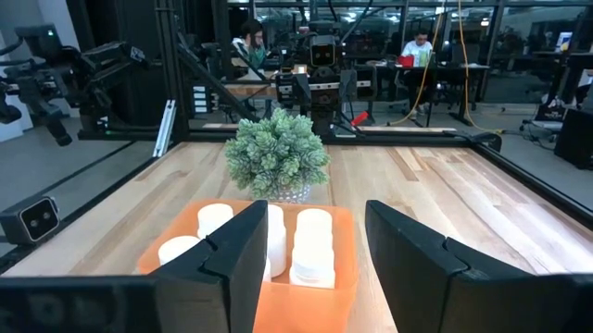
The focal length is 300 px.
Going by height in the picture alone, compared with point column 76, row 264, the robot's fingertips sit higher.
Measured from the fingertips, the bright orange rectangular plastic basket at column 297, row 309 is 15.5 centimetres away.
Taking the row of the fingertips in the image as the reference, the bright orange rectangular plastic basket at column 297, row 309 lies below it.
